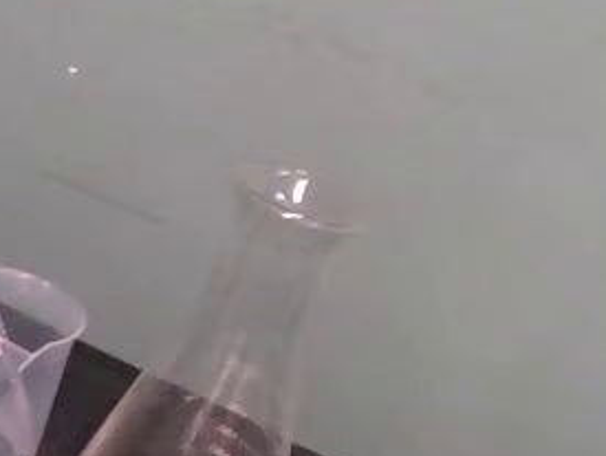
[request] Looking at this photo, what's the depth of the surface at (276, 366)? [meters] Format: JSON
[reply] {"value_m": 0.278}
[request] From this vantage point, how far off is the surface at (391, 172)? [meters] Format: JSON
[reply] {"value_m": 0.634}
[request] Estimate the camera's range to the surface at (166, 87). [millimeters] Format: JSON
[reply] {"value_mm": 657}
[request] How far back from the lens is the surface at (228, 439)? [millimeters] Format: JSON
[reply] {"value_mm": 284}
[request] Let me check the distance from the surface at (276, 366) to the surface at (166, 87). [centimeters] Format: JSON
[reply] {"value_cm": 41.9}
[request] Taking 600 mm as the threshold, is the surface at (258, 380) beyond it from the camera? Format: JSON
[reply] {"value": false}
